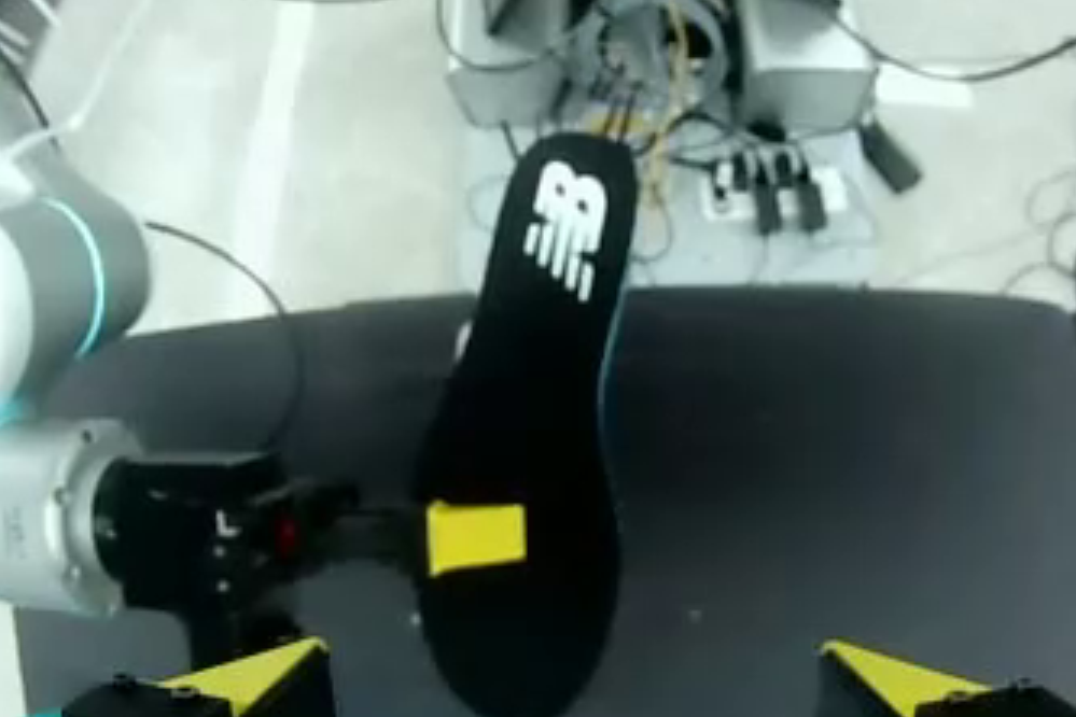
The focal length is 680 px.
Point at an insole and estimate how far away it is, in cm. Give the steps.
Location: (518, 634)
Opposite edges: (431, 423), (598, 432)
Apparent size = √((598 − 431)² + (432 − 423)²) = 167 px
Actual size ≈ 6.9 cm
Distance from the camera = focal length × actual size / apparent size = 680 × 6.9 / 167 = 28.1 cm
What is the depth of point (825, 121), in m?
1.172
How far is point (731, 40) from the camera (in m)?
1.126
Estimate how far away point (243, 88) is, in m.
1.584
